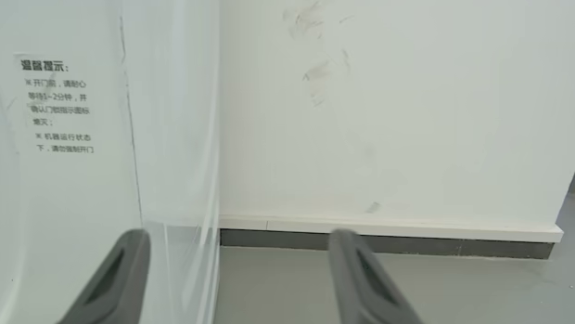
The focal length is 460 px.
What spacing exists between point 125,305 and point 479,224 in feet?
3.189

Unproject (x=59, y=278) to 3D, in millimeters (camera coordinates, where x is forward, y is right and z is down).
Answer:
(263, -140, 71)

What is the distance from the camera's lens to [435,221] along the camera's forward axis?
95.2 centimetres

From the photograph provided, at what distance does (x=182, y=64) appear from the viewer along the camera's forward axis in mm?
368

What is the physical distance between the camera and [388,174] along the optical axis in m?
0.911

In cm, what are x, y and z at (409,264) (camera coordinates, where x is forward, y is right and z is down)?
(95.4, 24.7, 20.9)

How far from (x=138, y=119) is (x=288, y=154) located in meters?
0.667

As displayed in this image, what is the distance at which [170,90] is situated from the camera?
1.048 ft

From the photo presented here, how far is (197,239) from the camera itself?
0.502 m

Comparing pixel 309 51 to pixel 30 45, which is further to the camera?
pixel 309 51

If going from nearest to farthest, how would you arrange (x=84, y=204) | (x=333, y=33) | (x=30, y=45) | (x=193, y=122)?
(x=30, y=45), (x=84, y=204), (x=193, y=122), (x=333, y=33)

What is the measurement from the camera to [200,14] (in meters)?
0.476

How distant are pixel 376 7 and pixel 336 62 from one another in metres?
0.105

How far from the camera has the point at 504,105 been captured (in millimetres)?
866

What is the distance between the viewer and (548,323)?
2.697ft

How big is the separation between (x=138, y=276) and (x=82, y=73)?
0.495ft

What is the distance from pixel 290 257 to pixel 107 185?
0.741 meters

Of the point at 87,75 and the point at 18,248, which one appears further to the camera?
the point at 18,248

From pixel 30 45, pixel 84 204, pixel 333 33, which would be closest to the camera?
pixel 30 45

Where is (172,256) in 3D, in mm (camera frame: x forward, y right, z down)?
(343, -89, 73)

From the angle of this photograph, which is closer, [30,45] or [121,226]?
[30,45]

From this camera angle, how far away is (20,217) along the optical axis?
24.7cm

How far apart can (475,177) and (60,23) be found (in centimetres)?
85.2
